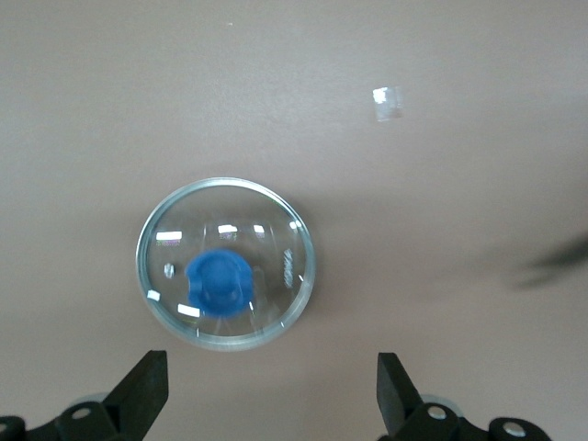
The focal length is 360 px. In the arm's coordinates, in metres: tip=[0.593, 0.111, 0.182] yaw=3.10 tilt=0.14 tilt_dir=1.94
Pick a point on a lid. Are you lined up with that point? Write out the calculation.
Lid: pixel (265, 221)
Spot straight below the gripper: (275, 248)
Error right in the picture ≈ -0.009 m
Error up in the picture ≈ 0.027 m
Picture right, in the arm's axes = (cos(yaw), sin(yaw)) = (cos(3.10), sin(3.10)) = (-0.999, 0.042)
Picture up, in the arm's axes = (-sin(yaw), cos(yaw)) = (-0.042, -0.999)
Move = error right · picture right + error up · picture up = -0.009 · (-0.999, 0.042) + 0.027 · (-0.042, -0.999) = (0.008, -0.027) m
New position = tip + move = (0.593, 0.111) + (0.008, -0.027) = (0.601, 0.084) m
Distance to move = √(0.008² + (-0.027)²) = 0.028 m
Lined up (within 0.02 m)? 0.028 ≥ 0.02, so no
